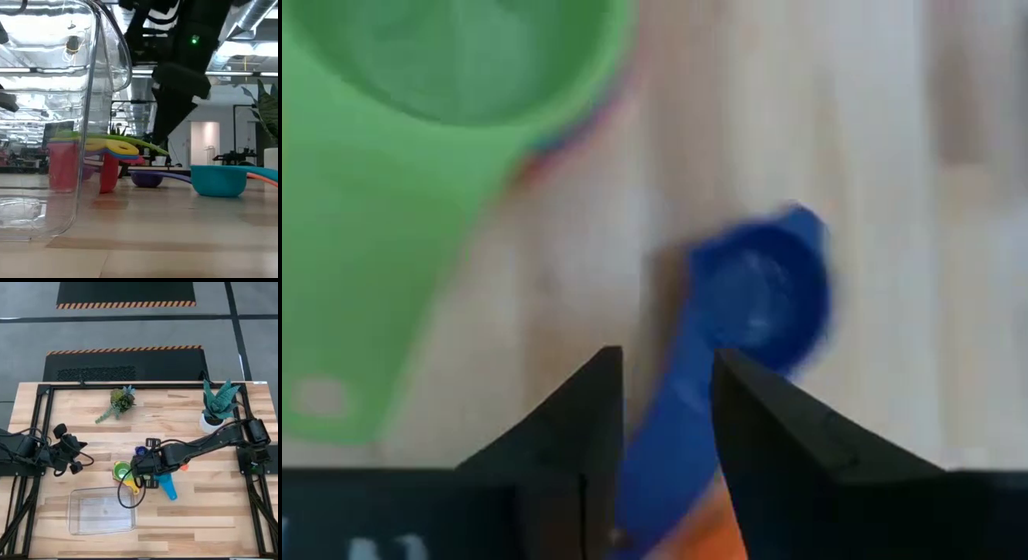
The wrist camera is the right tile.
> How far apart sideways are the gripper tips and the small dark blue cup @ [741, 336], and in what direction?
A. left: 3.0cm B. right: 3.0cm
B
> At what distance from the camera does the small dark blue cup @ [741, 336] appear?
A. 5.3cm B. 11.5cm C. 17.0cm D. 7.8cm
C
